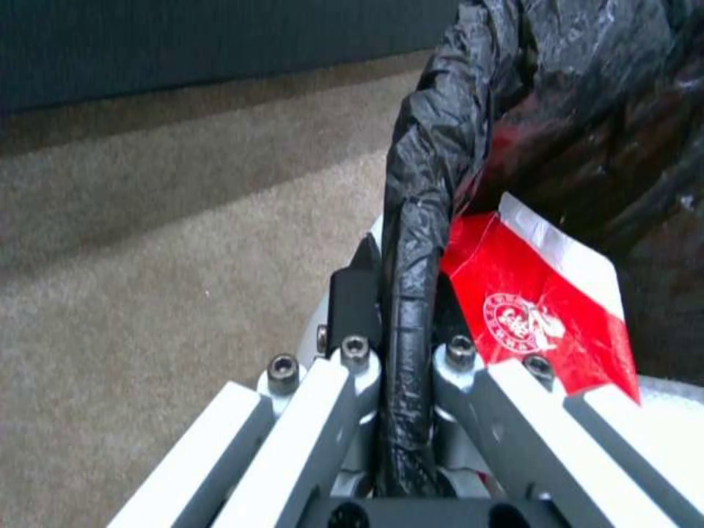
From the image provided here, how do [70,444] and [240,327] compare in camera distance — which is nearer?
[70,444]

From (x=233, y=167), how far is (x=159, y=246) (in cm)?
14.2

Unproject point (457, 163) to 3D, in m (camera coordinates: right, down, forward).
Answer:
(0.037, -0.025, 0.125)

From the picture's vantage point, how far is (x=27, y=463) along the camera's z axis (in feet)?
1.120

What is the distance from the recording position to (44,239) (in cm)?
41.5

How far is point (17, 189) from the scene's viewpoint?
42.3 centimetres

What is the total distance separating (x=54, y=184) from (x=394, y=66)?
2.109 feet

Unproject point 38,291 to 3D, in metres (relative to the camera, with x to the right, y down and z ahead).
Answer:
(-0.345, 0.026, 0.395)

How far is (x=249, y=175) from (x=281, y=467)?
0.524 meters

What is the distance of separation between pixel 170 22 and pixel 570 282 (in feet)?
1.104

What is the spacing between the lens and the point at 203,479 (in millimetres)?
66

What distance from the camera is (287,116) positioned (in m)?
0.627

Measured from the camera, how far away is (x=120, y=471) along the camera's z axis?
36.4 centimetres

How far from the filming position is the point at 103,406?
37.9 centimetres

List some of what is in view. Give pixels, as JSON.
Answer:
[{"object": "red packet", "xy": [543, 308]}]

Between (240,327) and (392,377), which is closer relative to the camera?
(392,377)

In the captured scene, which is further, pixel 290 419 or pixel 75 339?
pixel 75 339

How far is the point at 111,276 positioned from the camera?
1.405 feet
